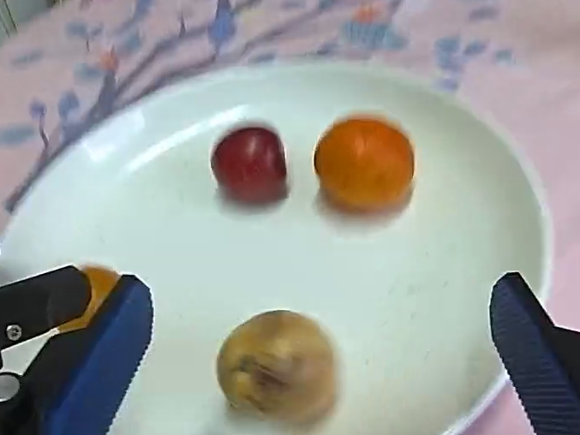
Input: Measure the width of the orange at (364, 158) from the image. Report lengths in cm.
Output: 4.6 cm
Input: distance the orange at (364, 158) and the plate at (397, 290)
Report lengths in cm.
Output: 6.0 cm
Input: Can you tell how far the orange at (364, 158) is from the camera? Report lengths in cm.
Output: 23.4 cm
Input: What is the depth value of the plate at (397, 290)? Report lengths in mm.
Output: 218 mm
